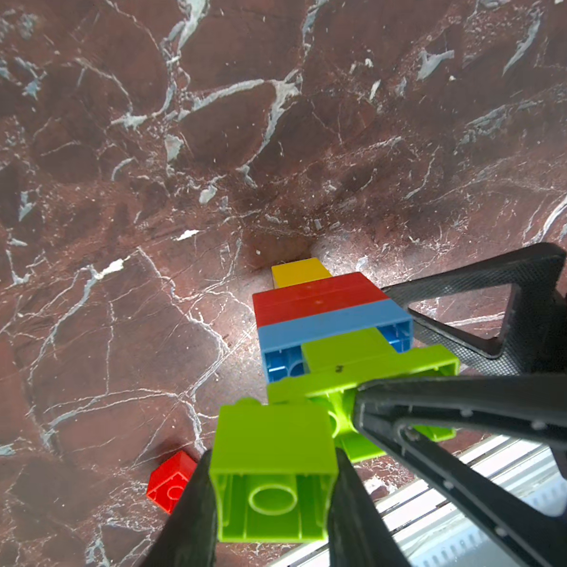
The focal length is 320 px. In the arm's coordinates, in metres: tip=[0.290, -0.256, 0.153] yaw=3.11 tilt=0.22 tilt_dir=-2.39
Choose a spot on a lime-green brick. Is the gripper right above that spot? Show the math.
Lime-green brick: pixel (272, 441)
Going straight down, the gripper lands at: (274, 461)
Offset right in the image ≈ -0.001 m
Offset up in the image ≈ 0.014 m
Image right, in the arm's axes = (cos(yaw), sin(yaw)) = (cos(3.11), sin(3.11)) = (-1.000, 0.032)
Image up, in the arm's axes = (-sin(yaw), cos(yaw)) = (-0.032, -1.000)
Move = offset right × image right + offset up × image up = -0.001 × (-1.000, 0.032) + 0.014 × (-0.032, -1.000) = (0.001, -0.014) m
Target = tip + move = (0.290, -0.256) + (0.001, -0.014) = (0.291, -0.270) m
Length of the move = √(0.001² + (-0.014)²) = 0.014 m
Lined up (within 0.02 m)? 0.014 < 0.02, so yes
